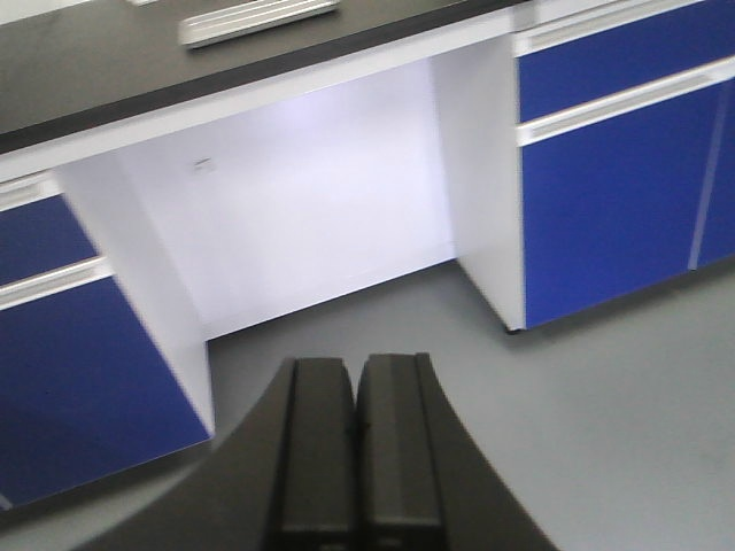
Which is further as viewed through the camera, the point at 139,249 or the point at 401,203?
the point at 401,203

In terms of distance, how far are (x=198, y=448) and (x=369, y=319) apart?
1.568 ft

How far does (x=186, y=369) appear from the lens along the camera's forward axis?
1.077 metres

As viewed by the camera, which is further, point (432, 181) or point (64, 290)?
point (432, 181)

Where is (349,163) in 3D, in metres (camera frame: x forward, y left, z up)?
(1.239, 0.017, 0.188)

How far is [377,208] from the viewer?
1.326 m

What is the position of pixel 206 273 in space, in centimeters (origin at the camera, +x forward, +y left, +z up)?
(129.3, 34.4, -5.6)

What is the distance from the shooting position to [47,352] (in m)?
0.892

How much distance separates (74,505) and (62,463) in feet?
0.617

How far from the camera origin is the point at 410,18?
0.748 meters

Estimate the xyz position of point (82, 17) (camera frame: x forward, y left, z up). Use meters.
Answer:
(1.127, 0.543, 0.457)

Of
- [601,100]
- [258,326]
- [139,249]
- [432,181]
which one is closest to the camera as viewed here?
[601,100]

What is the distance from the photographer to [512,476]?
39.93 inches

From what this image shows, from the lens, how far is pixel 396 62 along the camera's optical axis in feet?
2.567

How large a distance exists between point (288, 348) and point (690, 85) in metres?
0.976

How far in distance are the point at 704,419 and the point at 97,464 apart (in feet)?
3.608

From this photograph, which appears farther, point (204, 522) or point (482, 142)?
point (482, 142)

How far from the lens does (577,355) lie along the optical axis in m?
1.172

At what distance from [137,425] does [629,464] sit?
2.846 feet

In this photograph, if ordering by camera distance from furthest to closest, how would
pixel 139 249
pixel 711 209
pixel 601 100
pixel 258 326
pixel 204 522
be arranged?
pixel 258 326
pixel 711 209
pixel 139 249
pixel 601 100
pixel 204 522

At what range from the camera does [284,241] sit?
4.281ft

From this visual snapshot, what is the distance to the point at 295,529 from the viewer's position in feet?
0.234

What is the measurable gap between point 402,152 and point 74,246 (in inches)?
27.87
